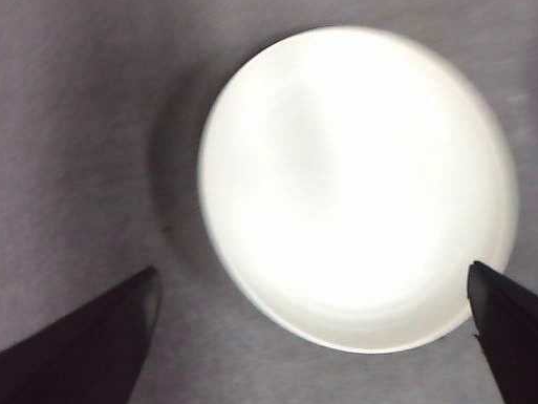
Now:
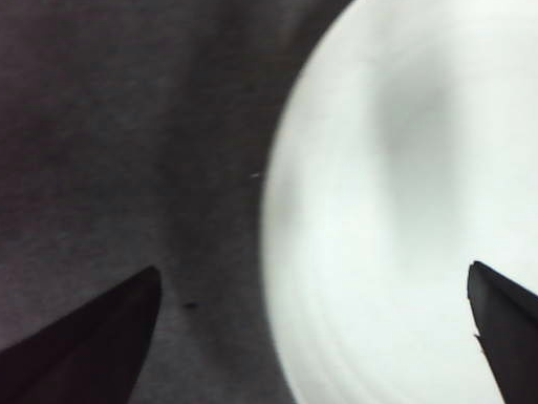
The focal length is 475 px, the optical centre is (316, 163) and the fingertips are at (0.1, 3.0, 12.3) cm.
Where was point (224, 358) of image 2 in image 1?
[187, 257]
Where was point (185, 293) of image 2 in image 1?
[164, 220]
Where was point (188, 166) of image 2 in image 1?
[163, 155]
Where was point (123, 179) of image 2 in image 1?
[129, 162]
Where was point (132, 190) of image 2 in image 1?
[134, 167]
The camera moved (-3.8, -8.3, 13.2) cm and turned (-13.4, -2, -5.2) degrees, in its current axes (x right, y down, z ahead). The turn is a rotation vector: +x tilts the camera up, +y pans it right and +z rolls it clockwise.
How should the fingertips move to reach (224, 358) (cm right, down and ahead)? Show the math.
Same point in image 1: (187, 257)
Lens distortion: small
Corrected for the turn = (187, 257) rotated by (13.4, 2, 5.2) degrees = (204, 134)
Disparity in y = 134 - 358 = -224 px
Pixels from centre = 134 - 163 = -29 px
Depth = (focal length * move down - pixels from centre * move ahead) / disparity = (475 * (-8.3) - (-29) * 13.2) / (-224) = (-3942.5 - (-382.8)) / (-224) = -3559.7 / (-224) = 15.9 cm
Right of the camera = (x - centre x) * depth / focal length = (224 - 316) * 15.9 / 475 = -3.1 cm
Down from the camera = (y - centre y) * depth / focal length = (358 - 163) * 15.9 / 475 = 6.5 cm
Offset = (right, down, depth) - fingertips = (-3.1, 6.5, 15.9) - (0.1, 3.0, 12.3) = (-3.2, 3.5, 3.6) cm
If I closed now, would that point be between the fingertips? no
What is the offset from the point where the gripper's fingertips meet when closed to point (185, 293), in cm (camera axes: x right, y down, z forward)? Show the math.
Same point in image 1: (164, 220)
Lens distortion: small
Corrected for the turn = (164, 220) rotated by (13.4, 2, 5.2) degrees = (182, 95)
Disparity in y = 95 - 293 = -198 px
Pixels from centre = 95 - 163 = -68 px
Depth = (focal length * move down - pixels from centre * move ahead) / disparity = (475 * (-8.3) - (-68) * 13.2) / (-198) = (-3942.5 - (-897.6)) / (-198) = -3044.9 / (-198) = 15.4 cm
Right of the camera = (x - centre x) * depth / focal length = (185 - 316) * 15.4 / 475 = -4.2 cm
Down from the camera = (y - centre y) * depth / focal length = (293 - 163) * 15.4 / 475 = 4.2 cm
Offset = (right, down, depth) - fingertips = (-4.2, 4.2, 15.4) - (0.1, 3.0, 12.3) = (-4.3, 1.2, 3.1) cm
If I closed now, would that point be between the fingertips? no
